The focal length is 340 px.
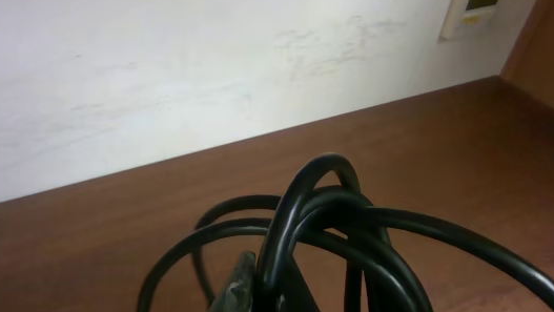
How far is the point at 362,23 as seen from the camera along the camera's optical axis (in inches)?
23.83

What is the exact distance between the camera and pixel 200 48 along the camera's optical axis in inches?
20.71

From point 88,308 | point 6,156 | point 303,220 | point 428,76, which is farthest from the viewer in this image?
point 428,76

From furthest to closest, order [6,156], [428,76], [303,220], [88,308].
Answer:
[428,76]
[6,156]
[88,308]
[303,220]

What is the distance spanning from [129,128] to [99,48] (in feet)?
0.470

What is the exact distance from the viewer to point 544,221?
1.758ft

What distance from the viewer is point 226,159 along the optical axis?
64.2 centimetres

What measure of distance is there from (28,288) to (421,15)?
0.779 meters

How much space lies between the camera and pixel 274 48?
0.574 metres

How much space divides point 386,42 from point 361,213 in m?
0.621

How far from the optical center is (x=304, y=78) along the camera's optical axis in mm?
636

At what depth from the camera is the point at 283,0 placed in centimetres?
52.5

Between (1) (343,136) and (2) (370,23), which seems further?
(1) (343,136)

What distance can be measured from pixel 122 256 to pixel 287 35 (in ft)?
1.413

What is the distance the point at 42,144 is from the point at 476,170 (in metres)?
0.736

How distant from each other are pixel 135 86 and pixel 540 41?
85.0 centimetres

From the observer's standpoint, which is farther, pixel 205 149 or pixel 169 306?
pixel 205 149

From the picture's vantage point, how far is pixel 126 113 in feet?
1.807

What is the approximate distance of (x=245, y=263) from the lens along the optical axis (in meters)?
0.084

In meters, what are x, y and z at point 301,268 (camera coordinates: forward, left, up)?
(0.482, -0.034, -0.158)

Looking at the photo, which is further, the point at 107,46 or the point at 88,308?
the point at 107,46

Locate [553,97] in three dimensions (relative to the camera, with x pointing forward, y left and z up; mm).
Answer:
(751, -612, 131)

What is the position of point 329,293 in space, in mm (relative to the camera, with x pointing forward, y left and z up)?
(456, -70, -183)
